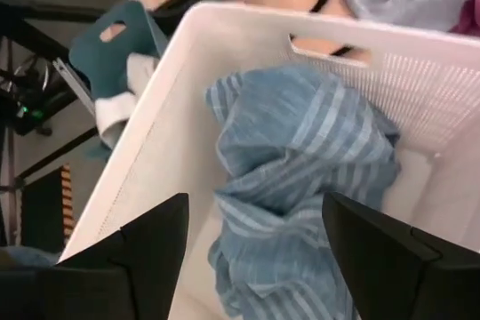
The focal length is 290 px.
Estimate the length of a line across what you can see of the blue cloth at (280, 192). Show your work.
Physical size ≈ 19.6 cm
Edge pixels: (215, 194), (383, 191)
Size in the image = √((383 - 215)² + (194 - 191)²) = 168 px
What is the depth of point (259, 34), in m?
0.293
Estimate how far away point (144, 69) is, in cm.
54.1
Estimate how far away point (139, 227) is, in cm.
7.7
